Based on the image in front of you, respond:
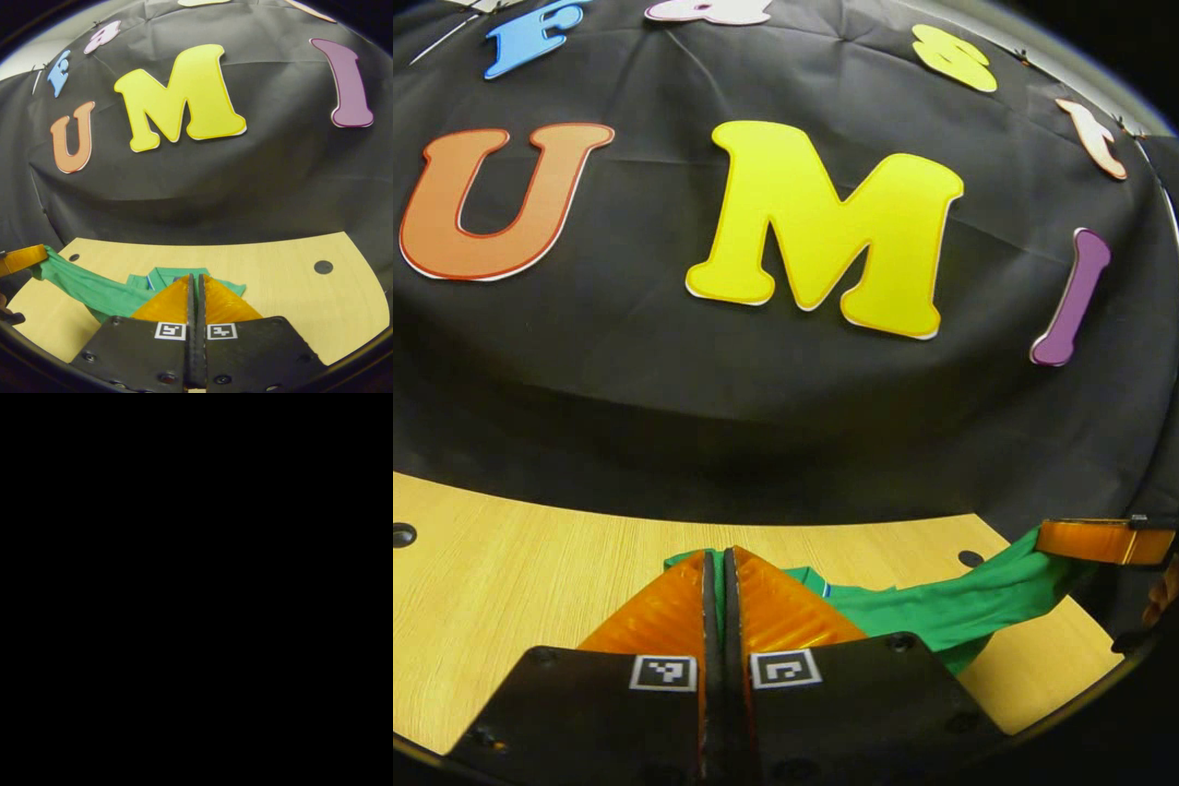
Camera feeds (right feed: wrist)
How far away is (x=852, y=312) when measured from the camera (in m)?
0.397

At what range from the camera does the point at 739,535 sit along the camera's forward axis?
441mm

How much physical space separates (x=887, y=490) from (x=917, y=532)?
10.9 cm

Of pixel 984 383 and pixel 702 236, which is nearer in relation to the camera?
pixel 702 236

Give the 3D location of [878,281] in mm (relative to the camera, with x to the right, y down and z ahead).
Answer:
(114, -147, 388)

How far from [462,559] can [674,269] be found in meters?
0.451

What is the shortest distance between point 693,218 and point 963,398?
0.449 meters

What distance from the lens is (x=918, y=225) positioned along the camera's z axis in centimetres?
36.8

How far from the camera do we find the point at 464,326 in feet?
0.936

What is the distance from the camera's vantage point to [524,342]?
32.2 centimetres

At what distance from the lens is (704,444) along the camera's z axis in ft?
1.423

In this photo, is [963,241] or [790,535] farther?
[790,535]

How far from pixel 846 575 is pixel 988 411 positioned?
349 millimetres

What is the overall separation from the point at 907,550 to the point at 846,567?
0.130m

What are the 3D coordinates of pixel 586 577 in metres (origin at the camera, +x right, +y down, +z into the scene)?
(-0.202, 0.230, 0.281)

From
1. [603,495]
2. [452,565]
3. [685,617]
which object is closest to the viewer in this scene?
[685,617]

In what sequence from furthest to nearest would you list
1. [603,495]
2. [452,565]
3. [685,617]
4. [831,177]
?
[603,495] → [831,177] → [452,565] → [685,617]

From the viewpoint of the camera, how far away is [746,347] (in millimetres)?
396

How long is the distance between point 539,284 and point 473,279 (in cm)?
9.8

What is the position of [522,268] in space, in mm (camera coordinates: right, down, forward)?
(-293, -170, 293)

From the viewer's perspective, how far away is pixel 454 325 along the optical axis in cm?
27.9

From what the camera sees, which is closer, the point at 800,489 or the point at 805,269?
the point at 805,269

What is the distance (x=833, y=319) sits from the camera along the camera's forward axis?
39.9cm
